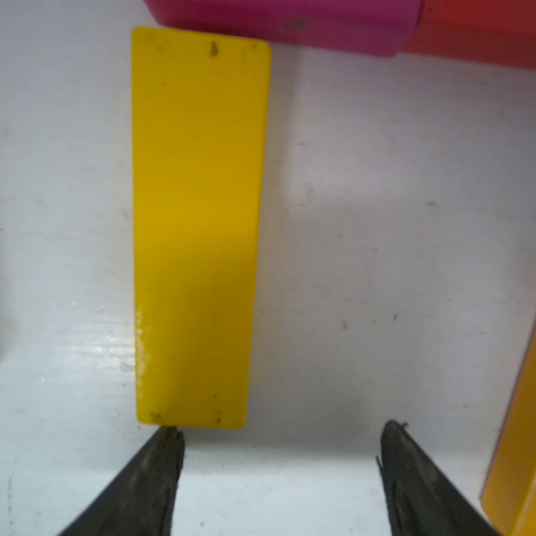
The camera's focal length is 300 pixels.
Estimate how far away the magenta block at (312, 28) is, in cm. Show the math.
True size ~ 5.6 cm
Edges: (177, 28), (414, 28)
Size in pixels = 414 - 177 = 237 px
Distance = focal length * true size / size in pixels = 300 * 5.6 / 237 = 7.1 cm
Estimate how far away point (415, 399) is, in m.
0.102
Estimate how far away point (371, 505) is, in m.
0.111
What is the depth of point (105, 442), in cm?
9.9
